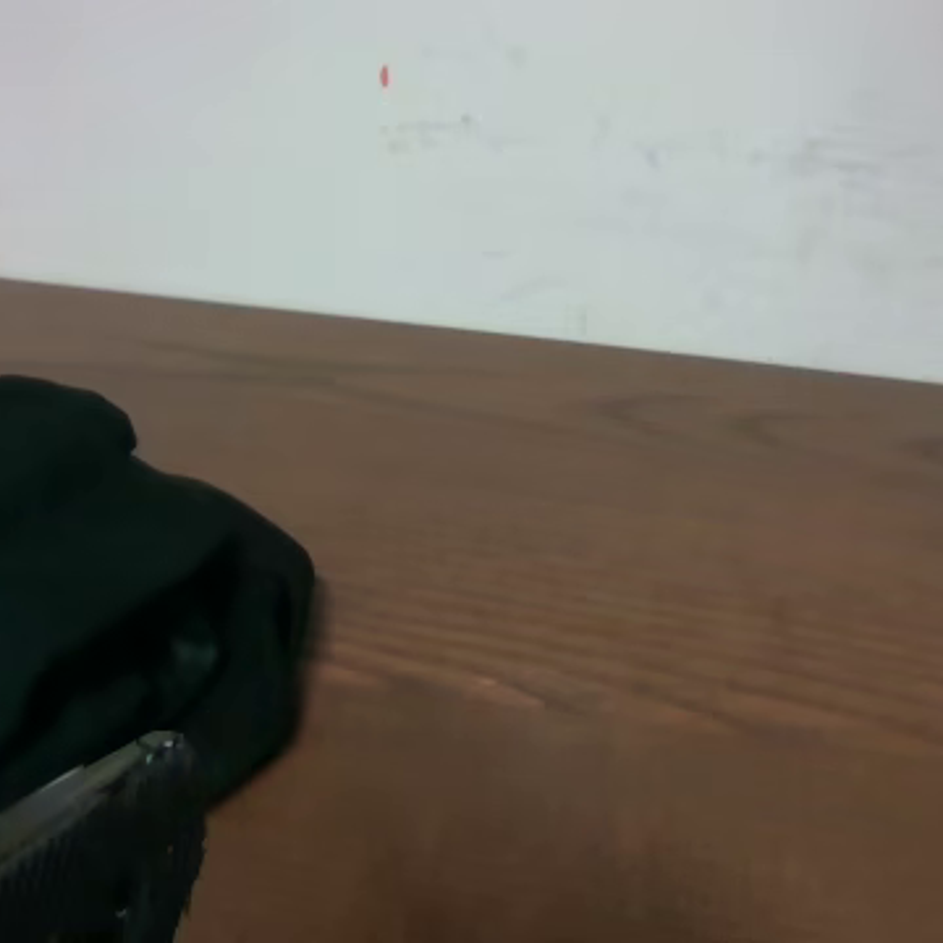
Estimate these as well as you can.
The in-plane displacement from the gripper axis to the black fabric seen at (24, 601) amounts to 14 cm to the left and 5 cm down.
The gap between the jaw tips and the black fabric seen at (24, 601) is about 18 cm.
